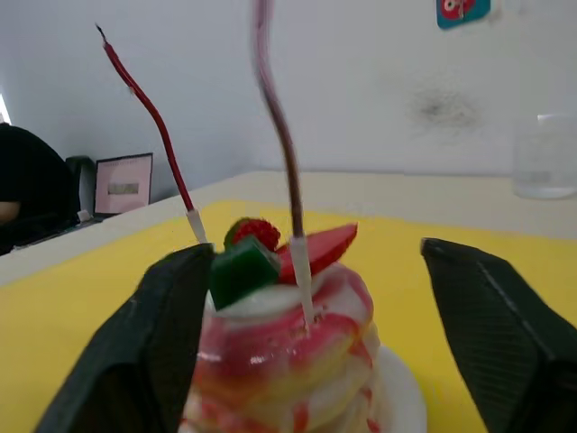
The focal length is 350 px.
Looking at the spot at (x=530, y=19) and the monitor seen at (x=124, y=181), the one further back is the monitor seen at (x=124, y=181).
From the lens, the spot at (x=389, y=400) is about thirteen centimetres away.
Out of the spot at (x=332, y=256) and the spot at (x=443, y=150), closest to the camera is the spot at (x=332, y=256).
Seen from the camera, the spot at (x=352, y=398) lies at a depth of eleven centimetres.
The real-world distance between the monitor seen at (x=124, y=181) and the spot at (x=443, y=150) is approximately ninety-nine centimetres.
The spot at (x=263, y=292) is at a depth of eleven centimetres.
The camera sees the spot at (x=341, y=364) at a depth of eleven centimetres.
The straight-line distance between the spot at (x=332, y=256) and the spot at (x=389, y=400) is six centimetres.
